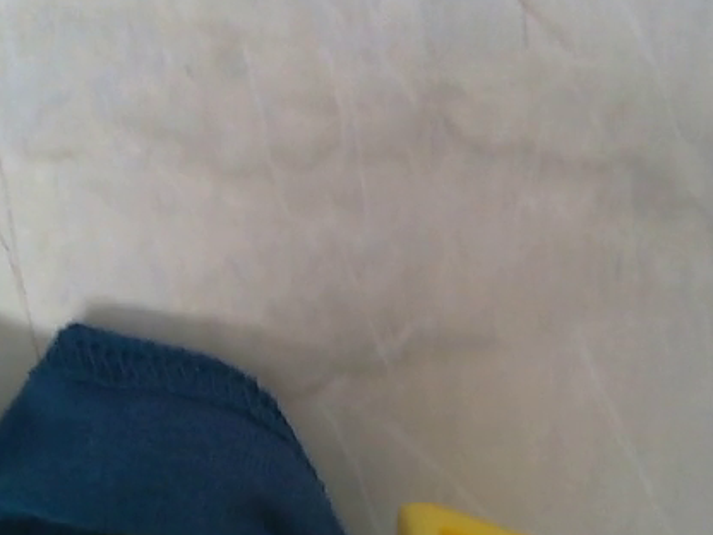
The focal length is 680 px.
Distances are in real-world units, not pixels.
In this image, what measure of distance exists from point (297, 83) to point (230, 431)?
4.7 cm

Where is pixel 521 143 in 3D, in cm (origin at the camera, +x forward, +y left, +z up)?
(9.3, -2.2, 1.7)

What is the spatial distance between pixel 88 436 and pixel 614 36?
0.086 metres

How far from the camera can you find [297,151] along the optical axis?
92 mm

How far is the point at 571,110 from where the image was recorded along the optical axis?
9.3cm

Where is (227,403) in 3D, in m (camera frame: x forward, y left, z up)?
(0.087, 0.017, -0.018)

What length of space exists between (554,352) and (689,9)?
0.049m

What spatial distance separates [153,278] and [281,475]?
33 mm

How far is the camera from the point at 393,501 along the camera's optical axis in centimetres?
9.9

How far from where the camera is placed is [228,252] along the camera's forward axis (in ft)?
0.308

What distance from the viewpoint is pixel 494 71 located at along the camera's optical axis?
9.2 centimetres

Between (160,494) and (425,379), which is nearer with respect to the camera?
(160,494)

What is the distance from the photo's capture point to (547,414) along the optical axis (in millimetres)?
98

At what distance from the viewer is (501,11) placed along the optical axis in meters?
0.091

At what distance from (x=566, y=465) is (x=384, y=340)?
3.3 cm

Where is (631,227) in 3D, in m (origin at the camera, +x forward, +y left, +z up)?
(0.095, -0.038, 0.006)

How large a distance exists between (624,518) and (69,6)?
0.107m

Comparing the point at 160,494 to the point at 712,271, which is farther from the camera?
the point at 712,271

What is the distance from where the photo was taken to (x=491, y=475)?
3.90 inches

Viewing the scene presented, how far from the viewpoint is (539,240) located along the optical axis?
9.5cm

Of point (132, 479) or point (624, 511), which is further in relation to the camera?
point (624, 511)
